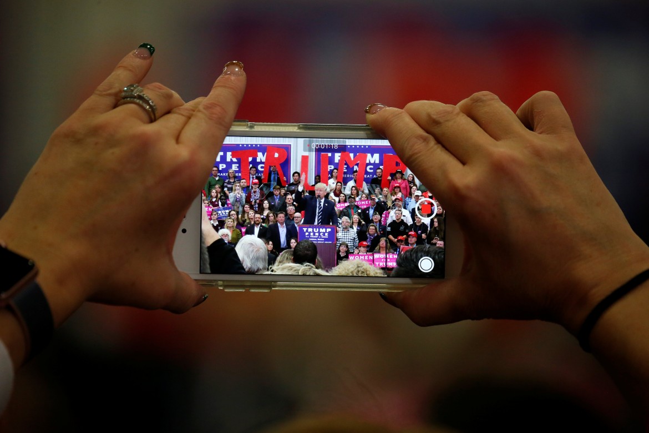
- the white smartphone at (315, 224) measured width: 7.8 centimetres.
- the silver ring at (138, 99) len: 1.7 centimetres.
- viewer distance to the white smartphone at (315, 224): 28.5 centimetres.
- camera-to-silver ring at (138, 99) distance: 23.5 centimetres.
